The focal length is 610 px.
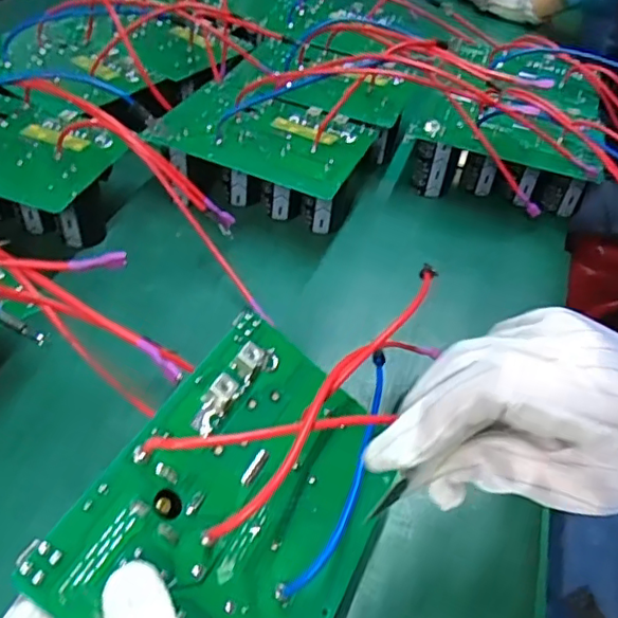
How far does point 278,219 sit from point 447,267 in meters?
0.14

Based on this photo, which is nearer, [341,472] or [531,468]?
[531,468]

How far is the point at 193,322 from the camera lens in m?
0.42

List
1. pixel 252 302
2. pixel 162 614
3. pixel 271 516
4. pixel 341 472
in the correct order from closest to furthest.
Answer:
1. pixel 162 614
2. pixel 271 516
3. pixel 341 472
4. pixel 252 302

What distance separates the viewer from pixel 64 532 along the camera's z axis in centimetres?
21.6

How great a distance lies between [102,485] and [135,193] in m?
0.31

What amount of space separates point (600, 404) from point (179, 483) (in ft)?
0.53

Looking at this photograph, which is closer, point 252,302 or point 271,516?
point 271,516

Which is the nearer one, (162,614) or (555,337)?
(162,614)

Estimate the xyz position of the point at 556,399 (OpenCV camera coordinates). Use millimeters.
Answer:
(82, 30, 203)

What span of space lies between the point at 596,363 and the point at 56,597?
20.1 cm

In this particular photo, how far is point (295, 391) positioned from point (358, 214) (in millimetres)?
244

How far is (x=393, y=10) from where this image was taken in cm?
64.2

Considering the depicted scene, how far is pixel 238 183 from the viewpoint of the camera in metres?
0.49

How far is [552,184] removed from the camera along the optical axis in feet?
1.74

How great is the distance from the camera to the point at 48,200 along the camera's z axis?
0.40 m

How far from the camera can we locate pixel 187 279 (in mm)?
442

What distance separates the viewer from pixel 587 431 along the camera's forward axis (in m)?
0.20

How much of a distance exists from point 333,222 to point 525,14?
524 millimetres

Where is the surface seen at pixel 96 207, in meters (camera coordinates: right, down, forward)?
(-0.159, -0.076, 0.458)

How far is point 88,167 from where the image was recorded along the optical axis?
429 mm

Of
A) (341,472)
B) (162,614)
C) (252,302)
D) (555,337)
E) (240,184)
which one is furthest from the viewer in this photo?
(240,184)

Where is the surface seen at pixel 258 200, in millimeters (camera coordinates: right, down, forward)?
(-41, -88, 495)
